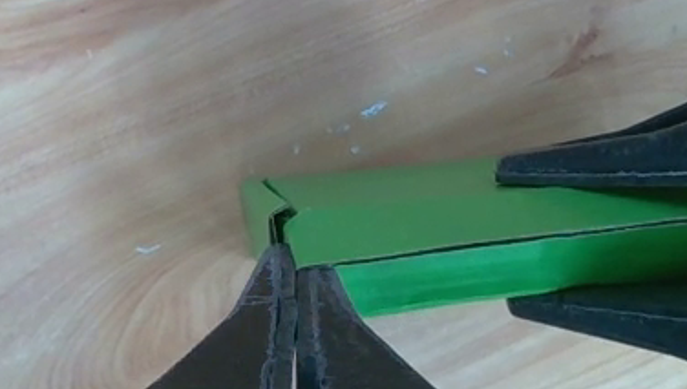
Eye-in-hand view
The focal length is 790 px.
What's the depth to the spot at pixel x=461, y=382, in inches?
10.0in
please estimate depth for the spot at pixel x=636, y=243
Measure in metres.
0.161m
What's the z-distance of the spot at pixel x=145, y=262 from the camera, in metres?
0.223m
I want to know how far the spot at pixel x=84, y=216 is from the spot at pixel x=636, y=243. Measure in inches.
5.6in
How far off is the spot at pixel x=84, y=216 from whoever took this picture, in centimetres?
21.8cm
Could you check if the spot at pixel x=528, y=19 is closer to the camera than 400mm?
yes
